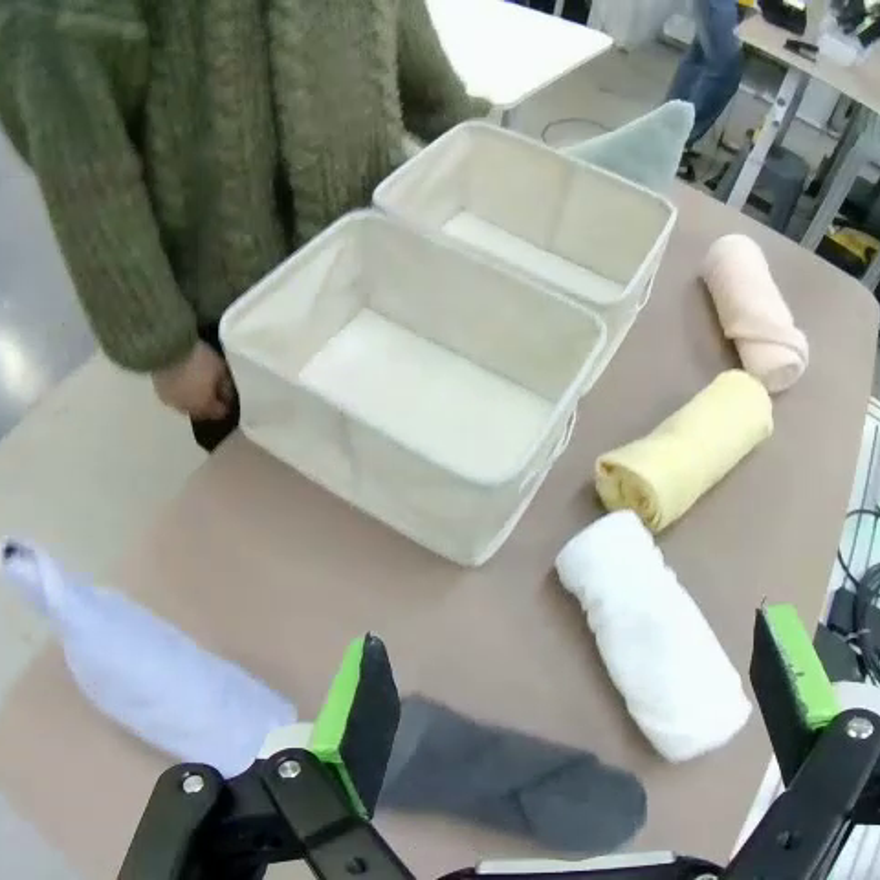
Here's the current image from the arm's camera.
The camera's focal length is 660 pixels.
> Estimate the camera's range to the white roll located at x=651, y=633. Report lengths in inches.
19.7 inches
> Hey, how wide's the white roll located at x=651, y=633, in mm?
91 millimeters
